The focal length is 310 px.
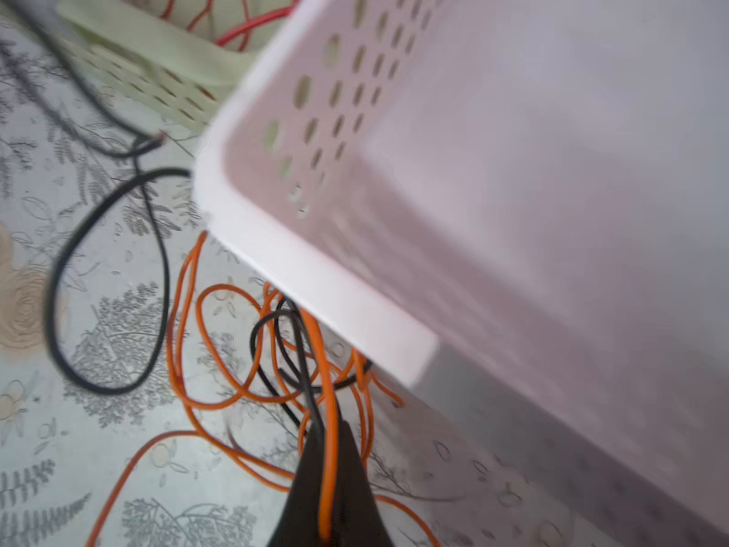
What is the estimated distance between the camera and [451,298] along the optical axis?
0.478 feet

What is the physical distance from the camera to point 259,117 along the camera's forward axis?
0.231 feet

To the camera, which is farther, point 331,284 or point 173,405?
point 173,405

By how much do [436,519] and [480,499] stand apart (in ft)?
0.07

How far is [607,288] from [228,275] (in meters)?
0.17

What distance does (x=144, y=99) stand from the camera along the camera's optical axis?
0.14 m

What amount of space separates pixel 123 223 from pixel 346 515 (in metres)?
0.16

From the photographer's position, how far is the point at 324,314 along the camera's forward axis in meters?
0.06

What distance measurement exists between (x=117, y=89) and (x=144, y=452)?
17.9cm

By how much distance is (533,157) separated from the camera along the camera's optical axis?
15.9 cm

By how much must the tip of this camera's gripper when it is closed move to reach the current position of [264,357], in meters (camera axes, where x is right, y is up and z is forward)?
(-0.035, 0.012, 0.045)

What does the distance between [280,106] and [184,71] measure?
0.03 m

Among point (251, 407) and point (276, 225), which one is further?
point (251, 407)

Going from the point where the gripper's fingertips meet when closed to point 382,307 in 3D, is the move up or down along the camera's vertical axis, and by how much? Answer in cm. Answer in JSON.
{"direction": "up", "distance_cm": 4.2}

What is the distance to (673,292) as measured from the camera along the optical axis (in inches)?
5.97

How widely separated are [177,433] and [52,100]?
0.618 ft

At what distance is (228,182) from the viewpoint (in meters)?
0.06

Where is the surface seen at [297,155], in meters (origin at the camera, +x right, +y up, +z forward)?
(-0.022, 0.036, 0.097)

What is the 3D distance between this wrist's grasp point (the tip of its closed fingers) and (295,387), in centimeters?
4.8

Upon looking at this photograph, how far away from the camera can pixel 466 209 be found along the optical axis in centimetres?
15.3

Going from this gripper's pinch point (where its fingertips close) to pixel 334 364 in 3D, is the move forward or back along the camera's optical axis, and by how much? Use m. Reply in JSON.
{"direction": "forward", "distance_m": 0.047}

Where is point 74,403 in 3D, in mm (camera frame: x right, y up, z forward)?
(-137, -57, 131)

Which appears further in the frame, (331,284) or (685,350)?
(685,350)

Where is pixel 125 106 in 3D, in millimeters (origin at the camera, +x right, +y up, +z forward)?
(-135, 88, 157)

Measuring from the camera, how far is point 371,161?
0.15m
